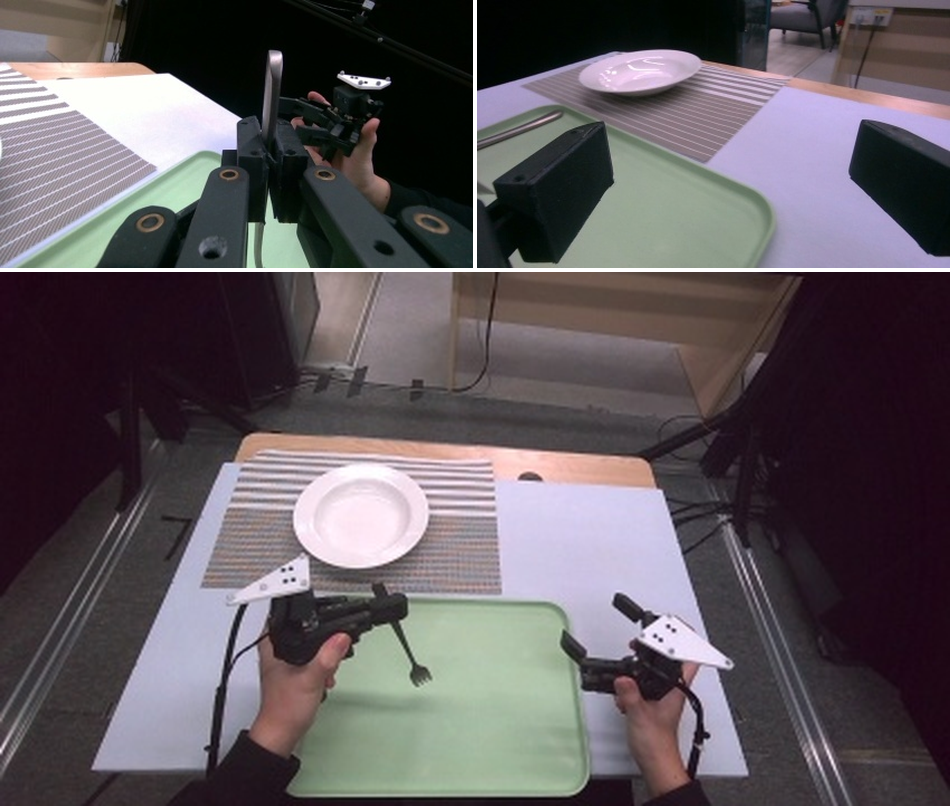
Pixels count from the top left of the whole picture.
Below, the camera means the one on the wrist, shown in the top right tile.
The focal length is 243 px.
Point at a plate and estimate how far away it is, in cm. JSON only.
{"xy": [640, 69], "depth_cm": 49.0}
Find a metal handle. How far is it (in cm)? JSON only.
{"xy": [521, 130], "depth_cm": 32.3}
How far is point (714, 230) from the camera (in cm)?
19.3
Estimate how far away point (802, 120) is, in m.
0.33
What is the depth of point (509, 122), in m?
0.34
